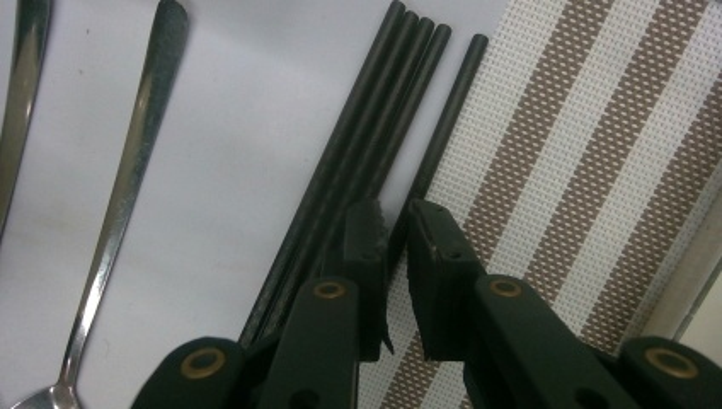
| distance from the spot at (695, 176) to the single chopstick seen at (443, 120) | 7 cm |
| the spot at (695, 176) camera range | 10 cm |
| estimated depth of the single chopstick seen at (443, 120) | 11 cm |
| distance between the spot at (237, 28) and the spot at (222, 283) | 8 cm |
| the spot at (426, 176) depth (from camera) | 11 cm |
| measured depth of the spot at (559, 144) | 10 cm |
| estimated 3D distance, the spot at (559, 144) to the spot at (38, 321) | 18 cm |
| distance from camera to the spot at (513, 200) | 11 cm |
